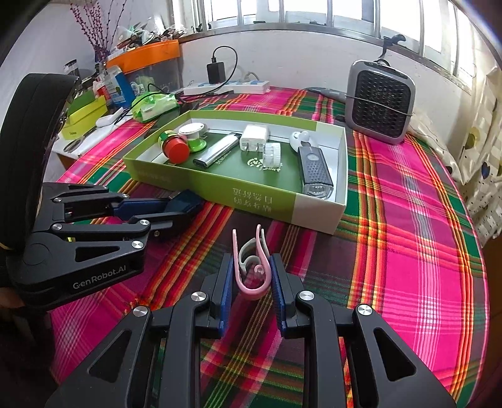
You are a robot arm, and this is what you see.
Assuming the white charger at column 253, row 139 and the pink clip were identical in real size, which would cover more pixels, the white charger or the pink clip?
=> the pink clip
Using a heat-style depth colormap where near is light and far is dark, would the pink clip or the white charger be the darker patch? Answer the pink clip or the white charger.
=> the white charger
